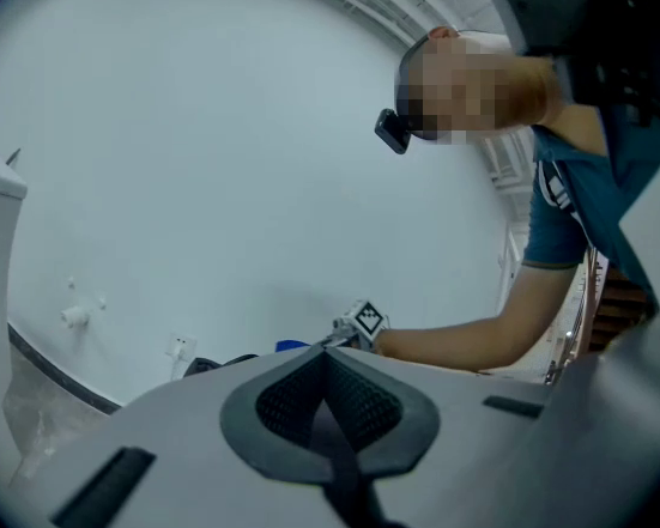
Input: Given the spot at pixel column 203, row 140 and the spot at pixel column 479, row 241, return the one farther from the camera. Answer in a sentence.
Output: Of the two, the spot at pixel column 203, row 140 and the spot at pixel column 479, row 241, the farther is the spot at pixel column 479, row 241.
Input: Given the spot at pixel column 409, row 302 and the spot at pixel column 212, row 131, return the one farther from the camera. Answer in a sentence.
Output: Of the two, the spot at pixel column 409, row 302 and the spot at pixel column 212, row 131, the farther is the spot at pixel column 409, row 302.
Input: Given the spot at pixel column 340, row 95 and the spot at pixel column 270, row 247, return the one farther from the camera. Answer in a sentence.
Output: Of the two, the spot at pixel column 340, row 95 and the spot at pixel column 270, row 247, the farther is the spot at pixel column 340, row 95.
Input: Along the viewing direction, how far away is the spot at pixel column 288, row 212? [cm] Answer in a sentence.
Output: By my estimate, the spot at pixel column 288, row 212 is 59.9 centimeters from the camera.
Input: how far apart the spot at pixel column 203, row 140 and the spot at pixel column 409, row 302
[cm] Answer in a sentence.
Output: A string stretched from the spot at pixel column 203, row 140 to the spot at pixel column 409, row 302 would measure 111.3 centimeters.
